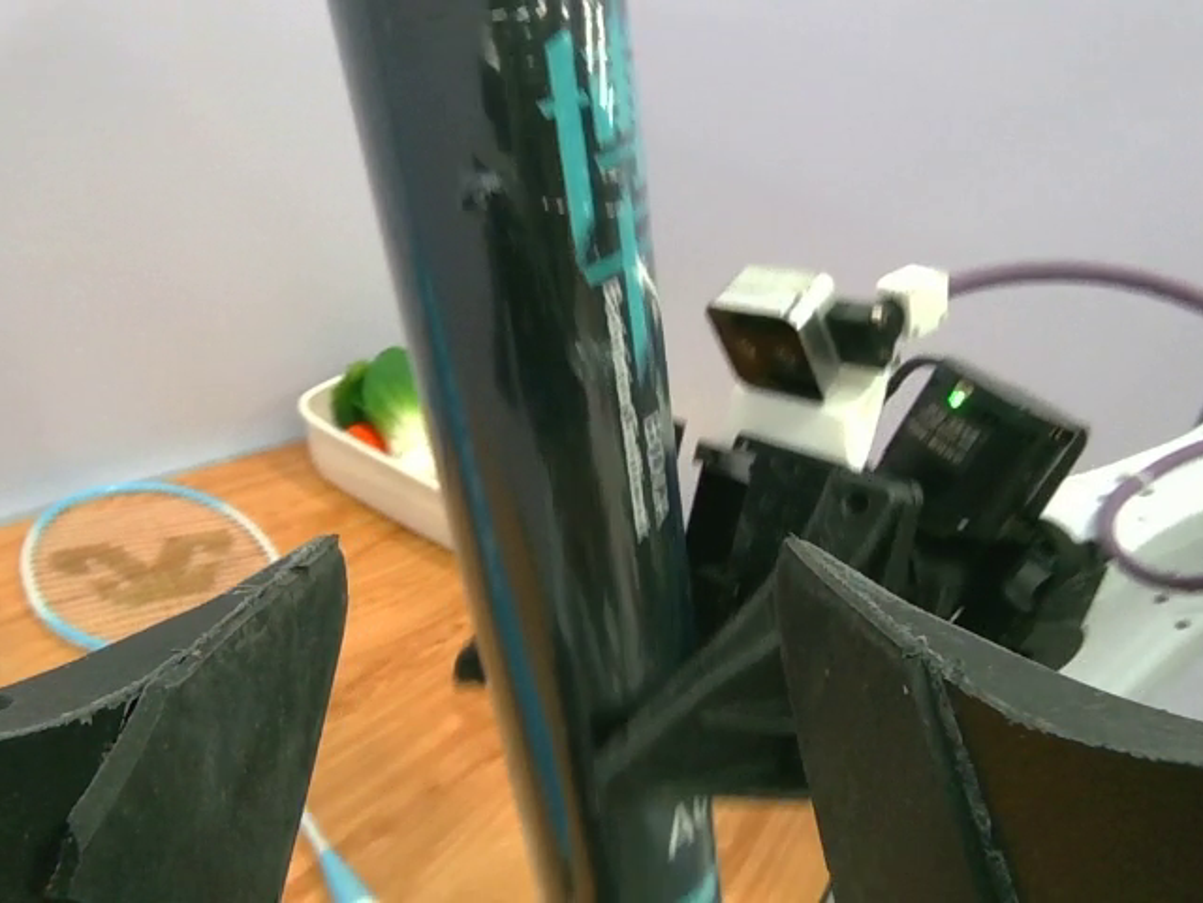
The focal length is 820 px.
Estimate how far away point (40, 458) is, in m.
0.728
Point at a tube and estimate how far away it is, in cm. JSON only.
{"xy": [489, 79], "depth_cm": 16.3}
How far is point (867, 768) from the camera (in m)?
0.105
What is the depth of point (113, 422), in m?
0.769
